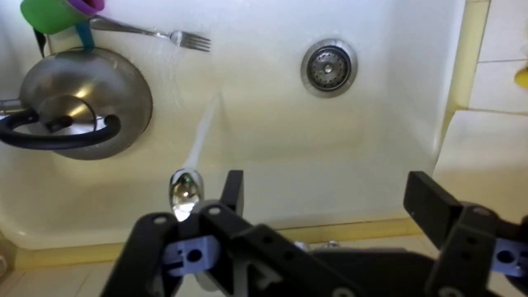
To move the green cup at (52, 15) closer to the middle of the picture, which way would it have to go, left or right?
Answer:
right
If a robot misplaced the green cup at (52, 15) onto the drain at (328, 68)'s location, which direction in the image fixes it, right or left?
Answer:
left
